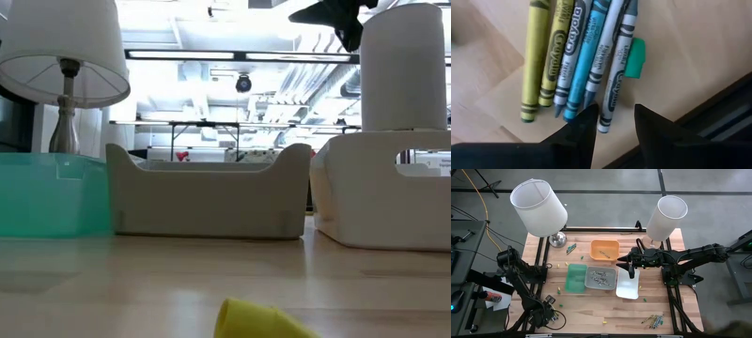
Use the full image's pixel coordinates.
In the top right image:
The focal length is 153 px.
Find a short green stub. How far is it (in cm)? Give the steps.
Position in the image: (635, 57)
Endpoints: (632, 78), (641, 39)
Size in the image = sqrt((641 - 632)^2 + (78 - 39)^2) = 40 px
True size: about 2.5 cm
Depth = focal length * true size / size in the image = 153 * 2.5 / 40 = 9.6 cm
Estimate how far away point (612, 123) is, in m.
0.12
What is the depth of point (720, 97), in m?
0.12
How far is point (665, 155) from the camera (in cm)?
6.5
